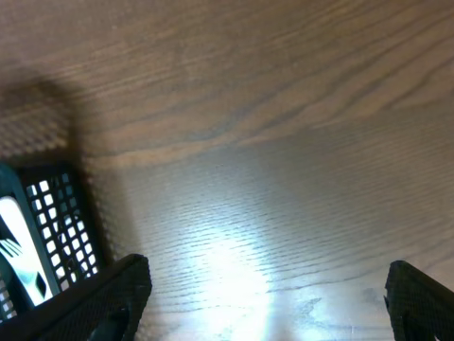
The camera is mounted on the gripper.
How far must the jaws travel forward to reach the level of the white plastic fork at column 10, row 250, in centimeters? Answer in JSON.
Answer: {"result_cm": 18.1}
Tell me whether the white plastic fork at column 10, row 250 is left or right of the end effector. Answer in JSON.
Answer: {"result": "left"}
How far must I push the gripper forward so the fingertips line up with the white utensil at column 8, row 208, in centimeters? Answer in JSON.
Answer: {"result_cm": 19.4}
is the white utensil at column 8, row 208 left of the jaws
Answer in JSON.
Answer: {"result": true}
